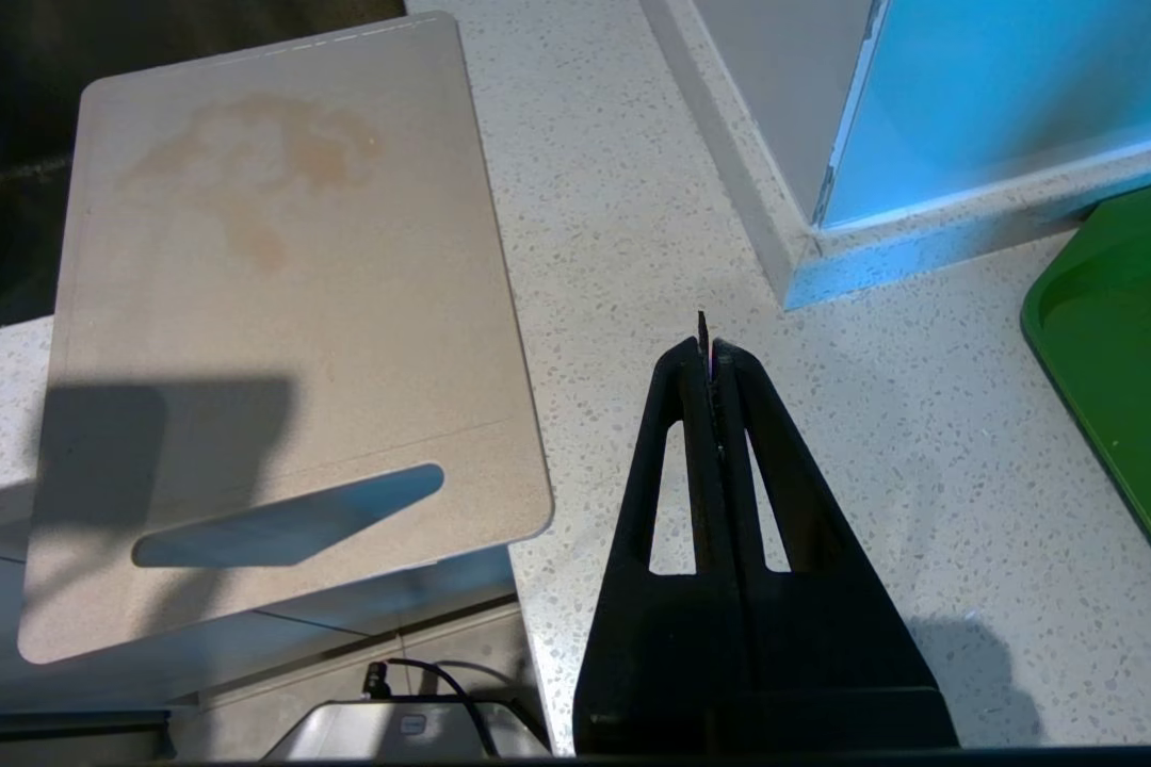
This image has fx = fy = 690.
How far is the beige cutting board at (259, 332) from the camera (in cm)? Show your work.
Actual span: about 25.7 cm
Edge pixels: (50, 375), (507, 283)
Apparent span = sqrt((507 - 50)^2 + (375 - 283)^2) = 466 px
Depth = focal length * actual span / apparent span = 690 * 25.7 / 466 = 38.1 cm
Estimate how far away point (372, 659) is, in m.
1.09
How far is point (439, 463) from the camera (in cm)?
34.7
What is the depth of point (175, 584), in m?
0.33
